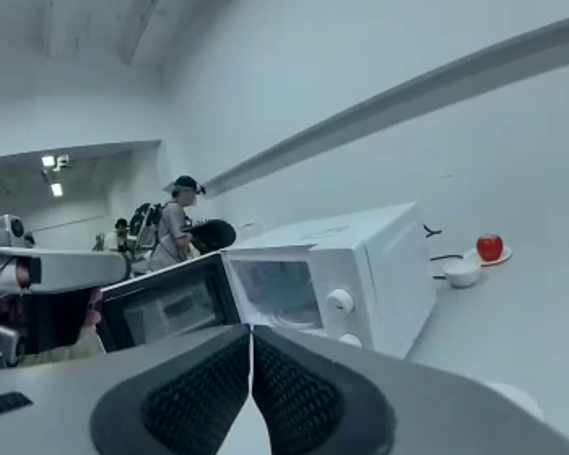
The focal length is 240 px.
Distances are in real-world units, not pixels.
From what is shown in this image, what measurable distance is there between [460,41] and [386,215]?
3.316ft

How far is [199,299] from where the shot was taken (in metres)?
0.61

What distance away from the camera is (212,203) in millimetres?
2655

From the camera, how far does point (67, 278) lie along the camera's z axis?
0.14 meters

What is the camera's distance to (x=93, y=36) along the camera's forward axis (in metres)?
1.70

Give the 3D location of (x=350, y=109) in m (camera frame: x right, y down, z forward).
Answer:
(0.377, -0.646, 1.264)

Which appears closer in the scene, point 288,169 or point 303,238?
point 303,238

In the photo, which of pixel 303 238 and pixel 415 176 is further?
pixel 415 176

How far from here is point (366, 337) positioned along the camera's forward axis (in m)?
0.34

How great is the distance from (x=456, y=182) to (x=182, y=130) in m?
2.54

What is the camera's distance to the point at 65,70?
66.37 inches

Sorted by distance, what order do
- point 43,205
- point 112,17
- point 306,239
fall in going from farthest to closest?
1. point 43,205
2. point 112,17
3. point 306,239

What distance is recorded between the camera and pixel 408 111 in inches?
45.87

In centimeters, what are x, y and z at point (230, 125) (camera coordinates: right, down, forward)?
(-44.9, -85.4, 191.9)

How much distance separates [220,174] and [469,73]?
77.86 inches

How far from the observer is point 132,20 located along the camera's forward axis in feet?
5.64

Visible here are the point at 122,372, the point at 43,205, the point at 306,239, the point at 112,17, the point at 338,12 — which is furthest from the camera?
the point at 43,205

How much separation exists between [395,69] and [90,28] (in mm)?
2853

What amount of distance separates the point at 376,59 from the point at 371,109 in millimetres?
289

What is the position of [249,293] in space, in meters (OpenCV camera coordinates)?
(-0.096, 0.187, 0.679)

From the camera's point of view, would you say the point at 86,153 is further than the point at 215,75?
Yes

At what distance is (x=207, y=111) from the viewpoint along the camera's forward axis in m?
2.06

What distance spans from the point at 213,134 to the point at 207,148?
0.621ft
